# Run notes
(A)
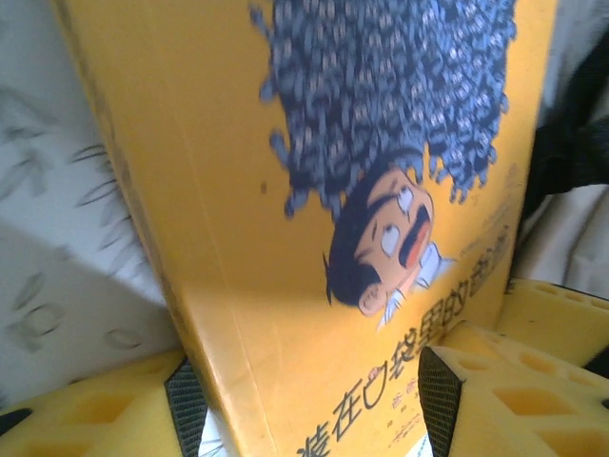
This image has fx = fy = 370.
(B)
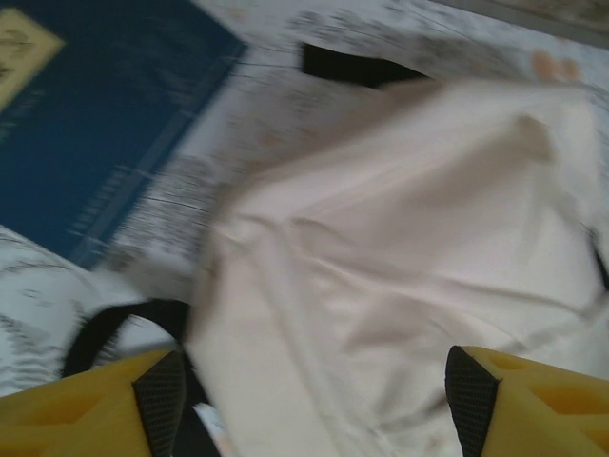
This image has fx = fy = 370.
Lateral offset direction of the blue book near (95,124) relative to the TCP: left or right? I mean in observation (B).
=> My answer: left.
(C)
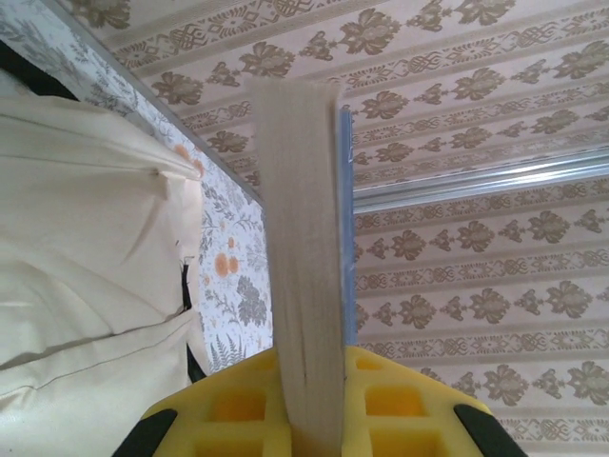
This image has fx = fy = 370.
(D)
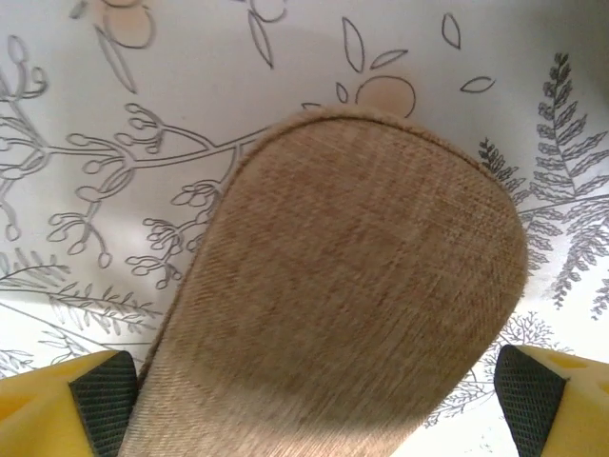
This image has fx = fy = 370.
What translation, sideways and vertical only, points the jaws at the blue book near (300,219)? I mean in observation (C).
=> Slide 0.3 centimeters to the left and 4.9 centimeters up.
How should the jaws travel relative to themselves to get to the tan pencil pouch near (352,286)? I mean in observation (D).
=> Approximately 0.7 centimeters to the right, 3.2 centimeters up and 1.1 centimeters back.
